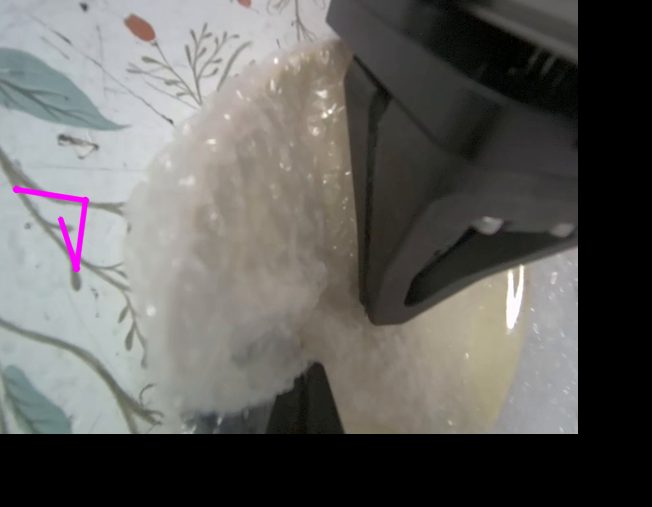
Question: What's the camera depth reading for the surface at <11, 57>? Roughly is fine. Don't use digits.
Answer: Eight centimetres.

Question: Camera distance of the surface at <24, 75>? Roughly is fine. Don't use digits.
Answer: Eight centimetres.

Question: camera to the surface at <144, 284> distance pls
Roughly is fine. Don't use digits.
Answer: Nine centimetres.

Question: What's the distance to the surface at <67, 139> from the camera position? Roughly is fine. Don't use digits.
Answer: Nine centimetres.

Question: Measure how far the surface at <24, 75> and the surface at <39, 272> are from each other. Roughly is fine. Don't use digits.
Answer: Five centimetres.

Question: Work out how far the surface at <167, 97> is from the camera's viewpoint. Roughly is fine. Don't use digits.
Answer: Ten centimetres.

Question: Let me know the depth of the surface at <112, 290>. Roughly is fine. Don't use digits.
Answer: Nine centimetres.

